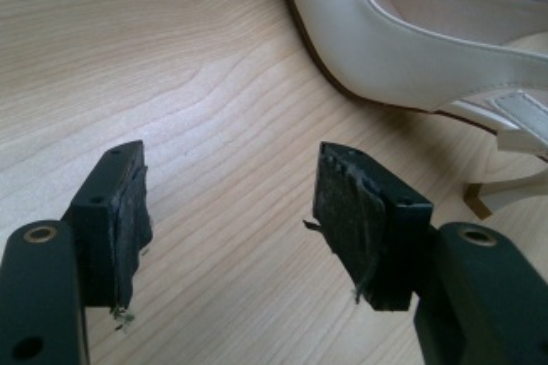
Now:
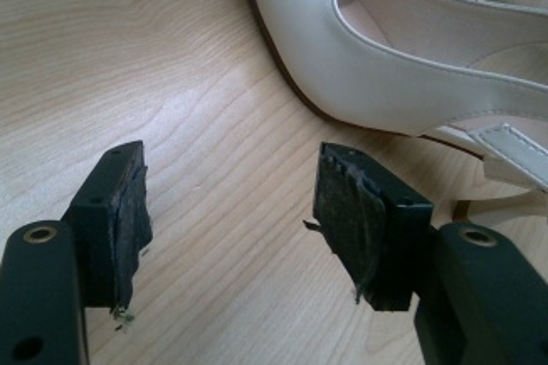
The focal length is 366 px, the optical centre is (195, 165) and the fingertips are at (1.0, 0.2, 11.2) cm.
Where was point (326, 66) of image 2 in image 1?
[353, 43]
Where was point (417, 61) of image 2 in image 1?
[439, 37]
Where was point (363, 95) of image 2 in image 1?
[386, 70]
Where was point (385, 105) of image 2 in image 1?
[407, 81]
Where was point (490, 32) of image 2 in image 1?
[508, 20]
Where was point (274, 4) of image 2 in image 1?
out of view
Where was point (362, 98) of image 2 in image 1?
[384, 74]
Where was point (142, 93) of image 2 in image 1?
[181, 56]
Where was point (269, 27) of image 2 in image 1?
[299, 7]
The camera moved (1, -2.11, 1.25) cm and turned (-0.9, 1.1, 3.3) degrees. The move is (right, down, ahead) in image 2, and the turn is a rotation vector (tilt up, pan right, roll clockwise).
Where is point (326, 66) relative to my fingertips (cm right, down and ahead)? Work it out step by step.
Match in image 1: (353, 43)
Lens distortion: small
Corrected for the turn = (353, 43) rotated by (0.9, -1.1, -3.3) degrees = (338, 29)
Disparity in y = 29 − 66 = -37 px
Pixels from centre = 29 − 165 = -136 px
Depth = (focal length × move down − pixels from centre × move ahead) / disparity = (366 × (-2.11) − (-136) × 1.25) / (-37) = (-772.26 − (-170)) / (-37) = -602.26 / (-37) = 16.3 cm
Right of the camera = (x − centre x) × depth / focal length = (326 − 195) × 16.3 / 366 = 5.8 cm
Down from the camera = (y − centre y) × depth / focal length = (66 − 165) × 16.3 / 366 = -4.4 cm
Offset = (right, down, depth) − fingertips = (5.8, -4.4, 16.3) − (1.0, 0.2, 11.2) = (4.8, -4.6, 5.1) cm
Between the fingers? no
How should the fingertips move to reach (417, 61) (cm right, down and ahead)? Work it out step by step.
Match in image 1: (439, 37)
Lens distortion: small
Corrected for the turn = (439, 37) rotated by (0.9, -1.1, -3.3) degrees = (423, 19)
Disparity in y = 19 − 61 = -42 px
Pixels from centre = 19 − 165 = -146 px
Depth = (focal length × move down − pixels from centre × move ahead) / disparity = (366 × (-2.11) − (-146) × 1.25) / (-42) = (-772.26 − (-182.5)) / (-42) = -589.76 / (-42) = 14.0 cm
Right of the camera = (x − centre x) × depth / focal length = (417 − 195) × 14.0 / 366 = 8.5 cm
Down from the camera = (y − centre y) × depth / focal length = (61 − 165) × 14.0 / 366 = -4.0 cm
Offset = (right, down, depth) − fingertips = (8.5, -4.0, 14.0) − (1.0, 0.2, 11.2) = (7.5, -4.2, 2.8) cm
Between the fingers? no
